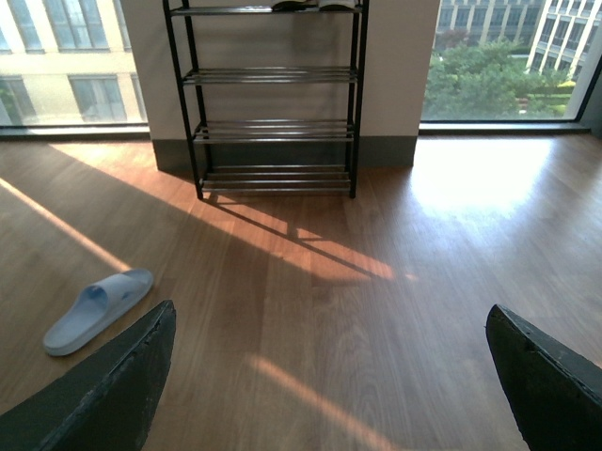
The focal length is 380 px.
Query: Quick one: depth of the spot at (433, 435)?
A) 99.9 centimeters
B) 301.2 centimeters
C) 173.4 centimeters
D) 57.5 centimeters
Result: D
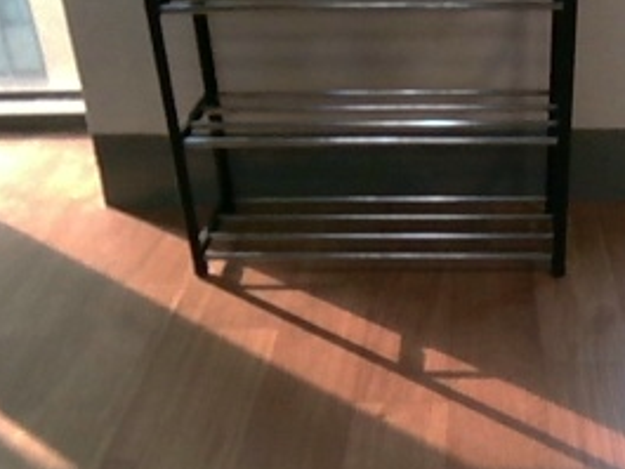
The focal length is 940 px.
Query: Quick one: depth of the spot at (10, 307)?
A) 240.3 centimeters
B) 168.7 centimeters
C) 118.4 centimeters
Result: C
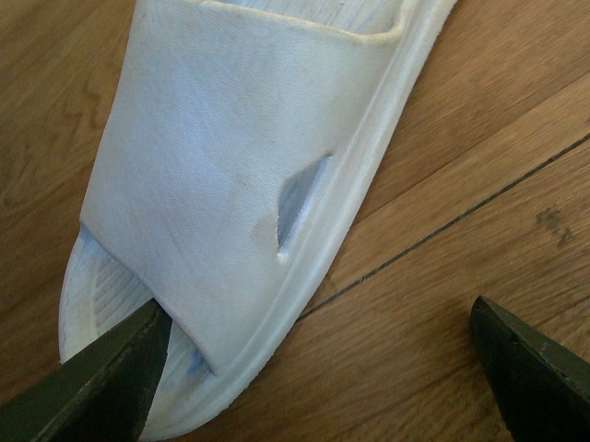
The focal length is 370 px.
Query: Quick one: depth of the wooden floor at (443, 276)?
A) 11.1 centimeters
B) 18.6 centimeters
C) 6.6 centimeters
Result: A
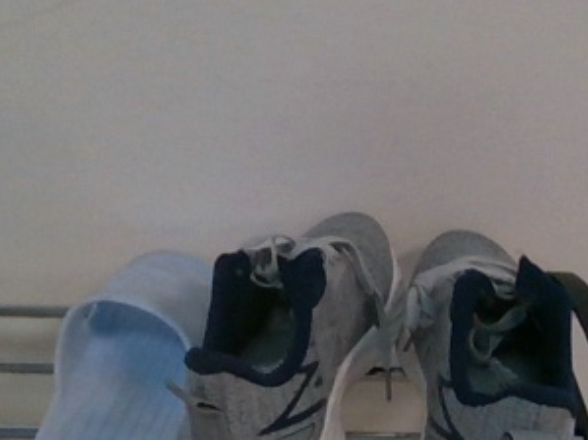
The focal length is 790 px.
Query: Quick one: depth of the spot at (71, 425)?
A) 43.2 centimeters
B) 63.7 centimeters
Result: A
